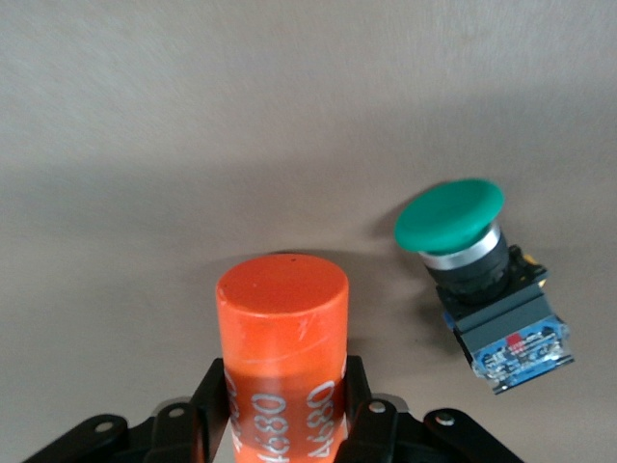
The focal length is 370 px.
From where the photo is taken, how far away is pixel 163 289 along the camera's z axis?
16.4 centimetres

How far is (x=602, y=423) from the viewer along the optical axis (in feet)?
0.593

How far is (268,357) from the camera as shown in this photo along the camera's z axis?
4.73 inches

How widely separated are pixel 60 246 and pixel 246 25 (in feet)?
0.390

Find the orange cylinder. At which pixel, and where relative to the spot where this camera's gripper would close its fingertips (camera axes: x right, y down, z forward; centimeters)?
(281,333), offset (0.1, -3.2, -4.7)

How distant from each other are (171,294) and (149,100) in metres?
0.081

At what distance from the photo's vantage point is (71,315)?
17.0 cm

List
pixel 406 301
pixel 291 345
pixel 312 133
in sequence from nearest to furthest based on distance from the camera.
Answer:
pixel 291 345 → pixel 312 133 → pixel 406 301

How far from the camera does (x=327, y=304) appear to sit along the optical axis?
0.121 m

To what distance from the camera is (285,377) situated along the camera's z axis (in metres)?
0.122

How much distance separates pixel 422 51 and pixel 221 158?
0.270 feet

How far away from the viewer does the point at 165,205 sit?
151mm

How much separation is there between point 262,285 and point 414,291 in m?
0.068

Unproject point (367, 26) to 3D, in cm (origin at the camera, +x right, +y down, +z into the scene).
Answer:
(1.9, -7.1, 12.7)

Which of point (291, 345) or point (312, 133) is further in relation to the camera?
point (312, 133)

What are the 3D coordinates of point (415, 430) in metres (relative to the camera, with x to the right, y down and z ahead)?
(0.031, 0.058, 0.111)

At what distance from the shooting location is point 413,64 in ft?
0.427

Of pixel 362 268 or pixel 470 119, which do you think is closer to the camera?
pixel 470 119
